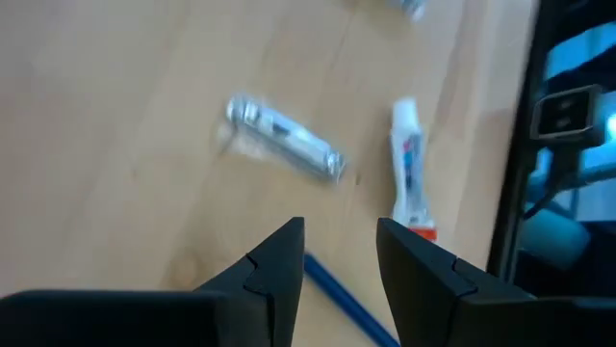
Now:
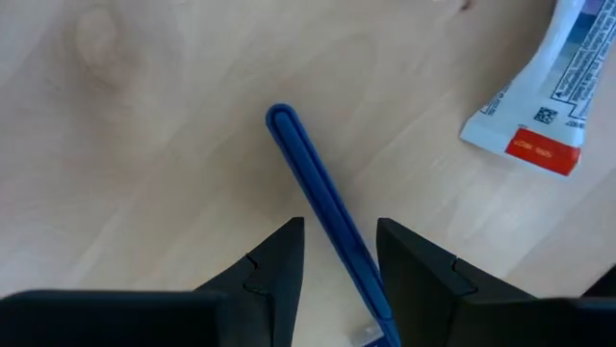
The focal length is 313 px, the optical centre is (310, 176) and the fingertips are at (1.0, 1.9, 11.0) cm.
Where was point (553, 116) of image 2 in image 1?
[417, 218]
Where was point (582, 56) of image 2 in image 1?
[414, 192]
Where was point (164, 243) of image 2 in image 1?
out of view
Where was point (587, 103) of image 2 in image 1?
[427, 208]
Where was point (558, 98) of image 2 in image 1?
[415, 210]
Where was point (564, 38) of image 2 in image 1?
[404, 187]
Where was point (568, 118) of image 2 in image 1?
[423, 217]
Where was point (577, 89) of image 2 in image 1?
[419, 205]
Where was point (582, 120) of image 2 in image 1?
[429, 216]
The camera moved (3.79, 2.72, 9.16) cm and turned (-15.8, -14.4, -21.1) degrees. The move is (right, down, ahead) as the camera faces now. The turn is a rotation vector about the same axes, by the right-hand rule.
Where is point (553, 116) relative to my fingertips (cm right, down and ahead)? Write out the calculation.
Match in image 1: (417, 218)
Lens distortion: small
Corrected for the turn = (417, 218) rotated by (15.8, 14.4, 21.1) degrees = (501, 188)
Shift in y = 188 − 116 = 72 px
Pixels from centre = 188 − 176 = 12 px
Depth = (focal length × move down − pixels from centre × move ahead) ÷ shift = (313 × 2.72 − 12 × 9.16) ÷ 72 = (851.36 − 109.92) ÷ 72 = 741.44 ÷ 72 = 10.3 cm
Right of the camera = (x − centre x) × depth ÷ focal length = (553 − 310) × 10.3 ÷ 313 = 8.0 cm
Down from the camera = (y − centre y) × depth ÷ focal length = (116 − 176) × 10.3 ÷ 313 = -2.0 cm
Offset = (right, down, depth) − fingertips = (8.0, -2.0, 10.3) − (1.0, 1.9, 11.0) = (7.0, -3.9, -0.7) cm
Would the fingertips close on that exact spot? no
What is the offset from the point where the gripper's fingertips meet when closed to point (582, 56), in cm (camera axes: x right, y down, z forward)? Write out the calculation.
Match in image 1: (414, 192)
Lens distortion: small
Corrected for the turn = (414, 192) rotated by (15.8, 14.4, 21.1) degrees = (513, 160)
Shift in y = 160 − 56 = 104 px
Pixels from centre = 160 − 176 = -16 px
Depth = (focal length × move down − pixels from centre × move ahead) ÷ shift = (313 × 2.72 − (-16) × 9.16) ÷ 104 = (851.36 − (-146.56)) ÷ 104 = 997.92 ÷ 104 = 9.6 cm
Right of the camera ≈ 8.5 cm
Down from the camera ≈ -3.7 cm
Offset = (right, down, depth) − fingertips = (8.5, -3.7, 9.6) − (1.0, 1.9, 11.0) = (7.5, -5.6, -1.4) cm
Would the fingertips close on that exact spot? no
